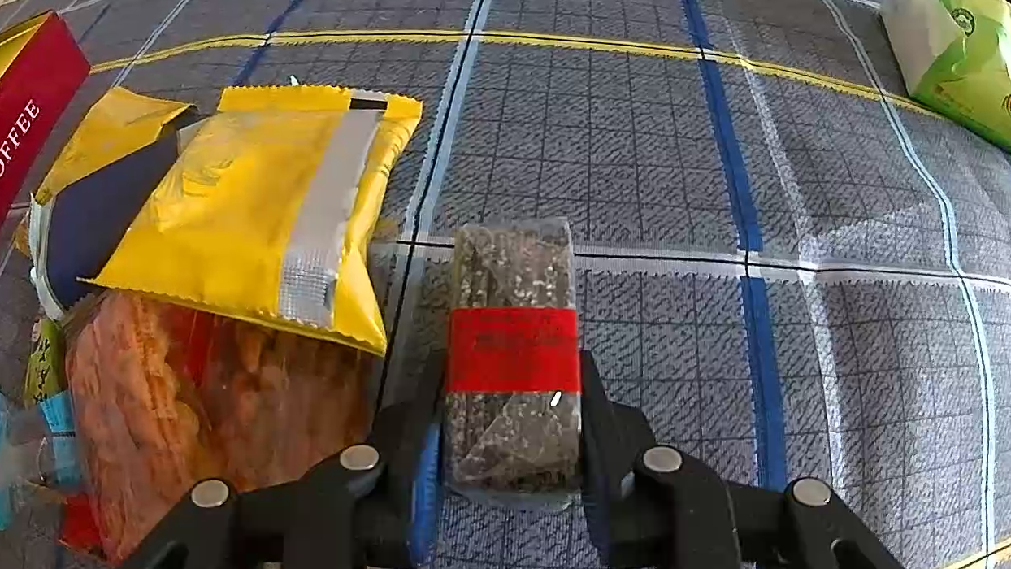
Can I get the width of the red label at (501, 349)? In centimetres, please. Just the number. 1.7
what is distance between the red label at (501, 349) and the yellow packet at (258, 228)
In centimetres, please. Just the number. 6.0
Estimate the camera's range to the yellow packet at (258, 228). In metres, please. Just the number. 0.103
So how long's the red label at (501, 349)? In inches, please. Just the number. 1.0
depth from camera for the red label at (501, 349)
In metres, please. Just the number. 0.098
